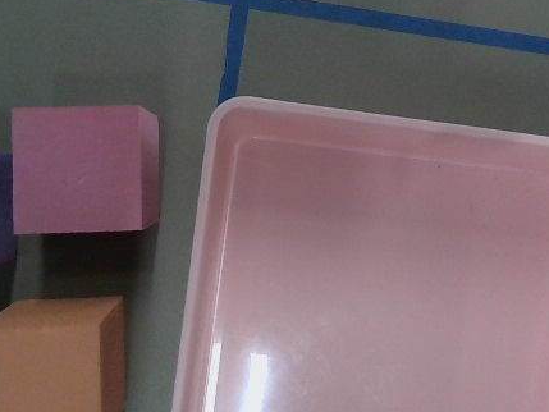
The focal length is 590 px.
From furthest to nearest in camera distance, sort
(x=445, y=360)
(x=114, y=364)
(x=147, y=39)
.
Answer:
(x=445, y=360)
(x=147, y=39)
(x=114, y=364)

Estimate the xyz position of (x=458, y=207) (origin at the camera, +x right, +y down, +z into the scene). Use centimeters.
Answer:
(11.1, 0.1, 35.6)

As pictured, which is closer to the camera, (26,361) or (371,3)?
(26,361)

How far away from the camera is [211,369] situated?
353 millimetres

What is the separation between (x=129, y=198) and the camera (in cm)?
28.5

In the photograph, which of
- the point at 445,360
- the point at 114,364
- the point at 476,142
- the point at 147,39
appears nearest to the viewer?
the point at 476,142

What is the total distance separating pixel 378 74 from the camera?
34.9 centimetres

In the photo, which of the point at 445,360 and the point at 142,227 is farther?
the point at 445,360

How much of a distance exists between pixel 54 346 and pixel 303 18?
0.22 metres

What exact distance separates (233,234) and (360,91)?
0.11 meters

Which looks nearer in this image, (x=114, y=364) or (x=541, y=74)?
(x=114, y=364)

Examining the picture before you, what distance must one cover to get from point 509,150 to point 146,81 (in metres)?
0.20

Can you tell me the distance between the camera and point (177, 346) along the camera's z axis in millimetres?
352

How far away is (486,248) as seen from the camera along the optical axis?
35.9 cm

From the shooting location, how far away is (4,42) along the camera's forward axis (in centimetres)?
33.3

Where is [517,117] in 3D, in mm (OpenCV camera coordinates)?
(149, -54, 356)

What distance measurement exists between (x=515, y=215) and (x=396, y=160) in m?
0.08

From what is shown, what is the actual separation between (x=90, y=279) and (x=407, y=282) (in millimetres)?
186

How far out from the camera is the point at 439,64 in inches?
13.80

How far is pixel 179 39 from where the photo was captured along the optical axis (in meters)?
0.34

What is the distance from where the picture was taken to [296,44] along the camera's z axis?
0.34m

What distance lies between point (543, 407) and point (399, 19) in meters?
0.25

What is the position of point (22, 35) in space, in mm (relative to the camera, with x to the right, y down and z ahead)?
(-144, -98, 333)
